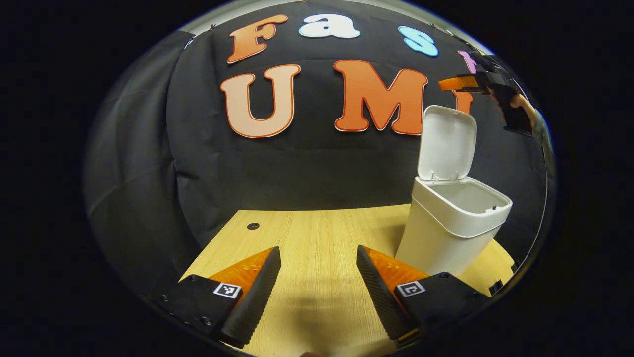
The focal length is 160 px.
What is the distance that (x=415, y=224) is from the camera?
0.305 m

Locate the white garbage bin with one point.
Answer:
(448, 238)

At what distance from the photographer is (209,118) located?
0.456 m

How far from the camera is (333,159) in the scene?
1.868ft

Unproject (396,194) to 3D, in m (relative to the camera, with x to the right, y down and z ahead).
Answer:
(0.353, 0.057, 0.649)

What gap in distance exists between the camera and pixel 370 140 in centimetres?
53.0

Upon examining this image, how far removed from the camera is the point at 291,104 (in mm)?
460

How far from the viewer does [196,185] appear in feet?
1.646

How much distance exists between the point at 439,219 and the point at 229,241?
659 mm

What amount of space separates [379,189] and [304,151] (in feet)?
1.176

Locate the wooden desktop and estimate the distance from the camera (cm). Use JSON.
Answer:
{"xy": [317, 233], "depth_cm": 58.4}

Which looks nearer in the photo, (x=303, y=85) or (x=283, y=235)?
(x=303, y=85)

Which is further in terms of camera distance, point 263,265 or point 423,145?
point 423,145

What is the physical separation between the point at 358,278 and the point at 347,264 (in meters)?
0.072

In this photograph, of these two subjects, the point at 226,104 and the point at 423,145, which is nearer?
the point at 423,145

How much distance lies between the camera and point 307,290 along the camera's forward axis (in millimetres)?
333

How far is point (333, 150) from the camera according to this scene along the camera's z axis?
21.74 inches

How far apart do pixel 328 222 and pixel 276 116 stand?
0.509 metres

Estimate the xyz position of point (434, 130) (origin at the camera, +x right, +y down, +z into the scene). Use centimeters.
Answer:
(25.5, -13.1, 25.9)
